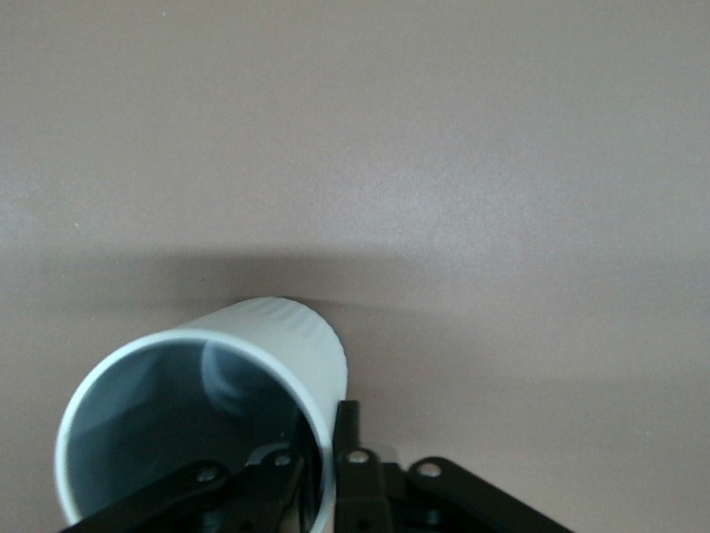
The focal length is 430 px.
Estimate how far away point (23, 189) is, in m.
0.21
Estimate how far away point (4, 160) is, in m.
0.21
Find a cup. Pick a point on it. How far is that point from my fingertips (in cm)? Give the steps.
Where the fingertips would meet: at (329, 424), depth ≈ 16.4 cm
Cup: at (217, 388), depth ≈ 21.0 cm
Forward = object depth - fingertip depth = 21.0 - 16.4 = 4.6 cm
Right of the fingertips ≈ -5.8 cm
Down from the fingertips ≈ -0.1 cm
Total distance = √(forward² + right² + down²) = √(4.6² + (-5.8)² + (-0.1)²) = 7.4 cm
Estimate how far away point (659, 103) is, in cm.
20.8
